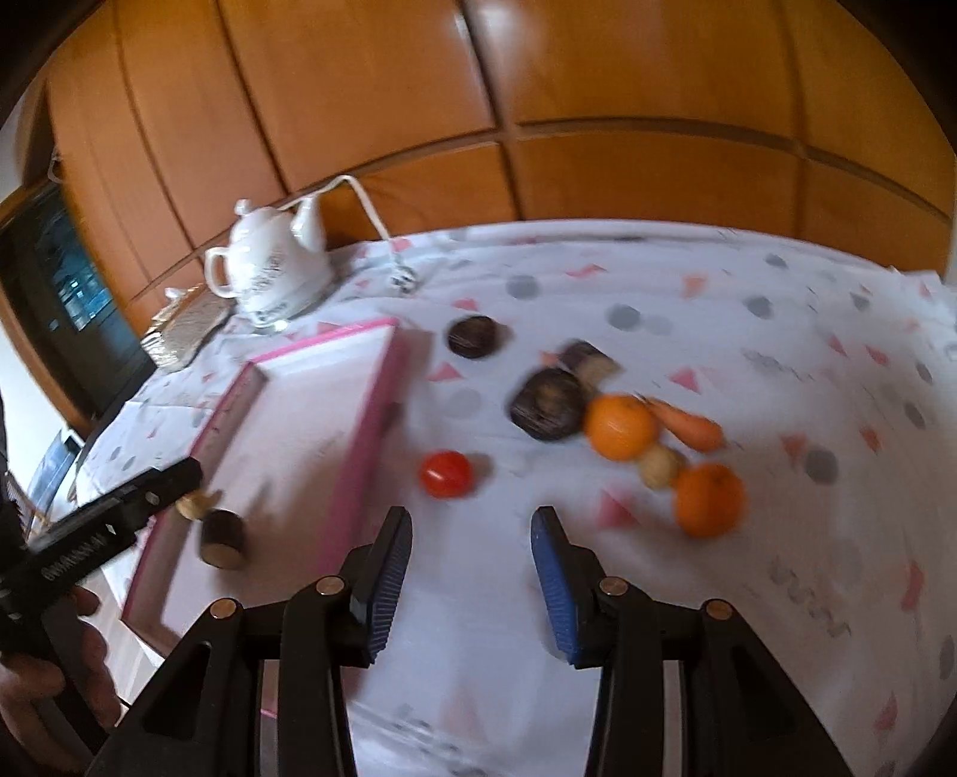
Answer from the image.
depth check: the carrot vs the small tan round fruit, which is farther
small tan round fruit
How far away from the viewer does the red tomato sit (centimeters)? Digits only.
19.8
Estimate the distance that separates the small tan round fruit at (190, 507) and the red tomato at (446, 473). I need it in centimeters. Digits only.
21.7
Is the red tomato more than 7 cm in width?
Nope.
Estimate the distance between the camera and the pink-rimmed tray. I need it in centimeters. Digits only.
22.8
